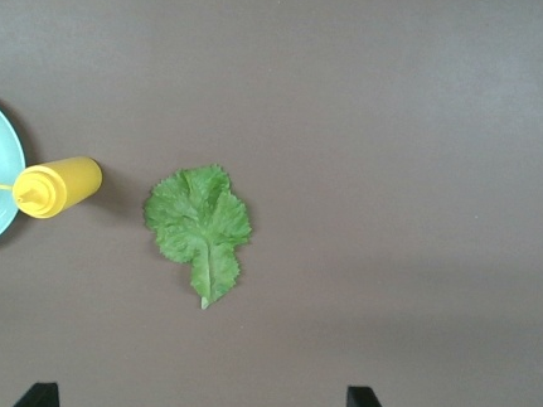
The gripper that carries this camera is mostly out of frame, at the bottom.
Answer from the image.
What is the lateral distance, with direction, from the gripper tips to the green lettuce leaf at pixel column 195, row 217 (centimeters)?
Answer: Left 3.7 cm.
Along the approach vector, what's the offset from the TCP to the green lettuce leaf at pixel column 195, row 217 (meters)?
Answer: 0.413 m.
